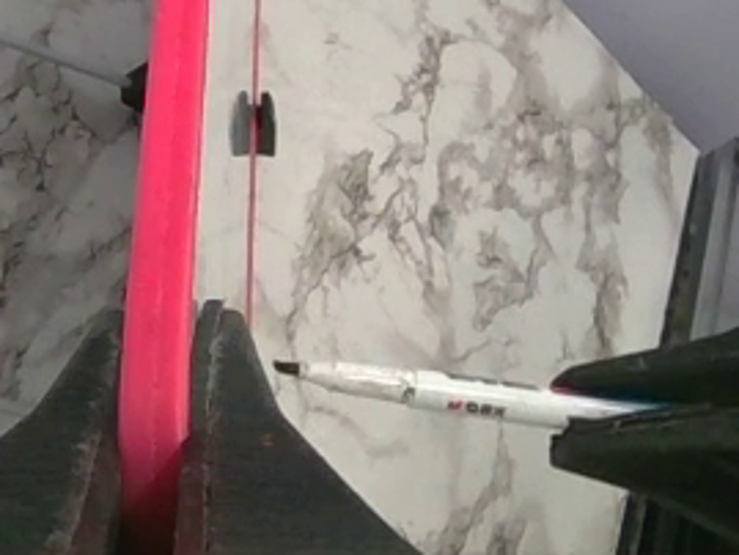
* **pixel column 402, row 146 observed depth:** 24.2 inches
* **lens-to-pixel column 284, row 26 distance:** 23.2 inches
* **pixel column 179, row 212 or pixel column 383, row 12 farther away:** pixel column 383, row 12
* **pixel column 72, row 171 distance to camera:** 17.8 inches
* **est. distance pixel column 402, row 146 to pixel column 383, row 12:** 3.6 inches
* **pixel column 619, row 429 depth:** 12.0 inches
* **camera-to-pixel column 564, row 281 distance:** 26.1 inches
